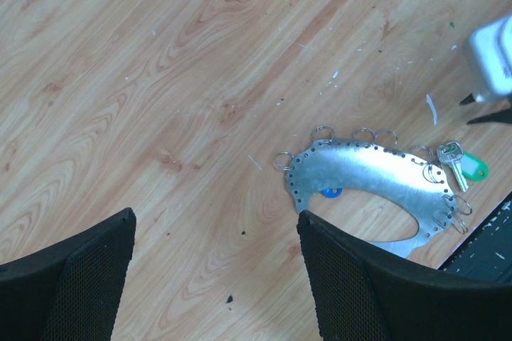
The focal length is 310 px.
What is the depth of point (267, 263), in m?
0.331
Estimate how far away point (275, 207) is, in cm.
33.5
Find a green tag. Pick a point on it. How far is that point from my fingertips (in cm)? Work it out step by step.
Where the fingertips would meet: at (214, 211), depth ≈ 14.9 cm
Green tag: at (475, 168), depth ≈ 31.1 cm
Ahead = object depth - fingertip depth = 31.1 - 14.9 = 16.2 cm
Right of the fingertips ≈ 26.6 cm
Down from the fingertips ≈ -2.4 cm
Straight-line distance = √(ahead² + right² + down²) = √(16.2² + 26.6² + (-2.4)²) = 31.2 cm
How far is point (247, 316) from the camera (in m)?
0.330
